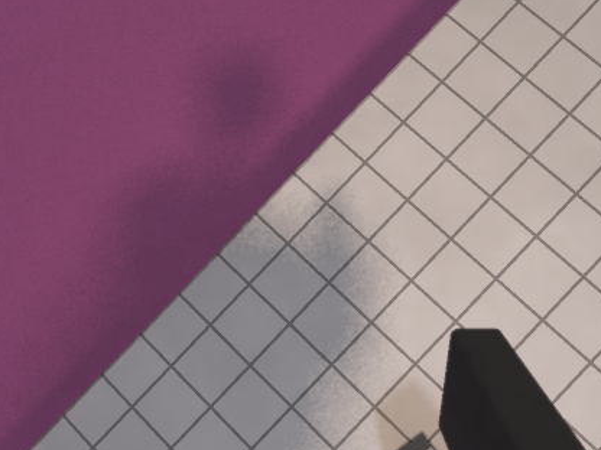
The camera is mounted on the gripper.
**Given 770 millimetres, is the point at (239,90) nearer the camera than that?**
No.

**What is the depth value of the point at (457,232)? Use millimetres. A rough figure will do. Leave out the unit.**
337

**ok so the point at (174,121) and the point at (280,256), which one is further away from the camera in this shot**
point at (174,121)

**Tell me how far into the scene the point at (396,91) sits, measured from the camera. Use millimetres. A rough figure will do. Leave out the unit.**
350

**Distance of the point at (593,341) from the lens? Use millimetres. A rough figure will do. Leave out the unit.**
325

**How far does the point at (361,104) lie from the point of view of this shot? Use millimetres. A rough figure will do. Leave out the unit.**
350

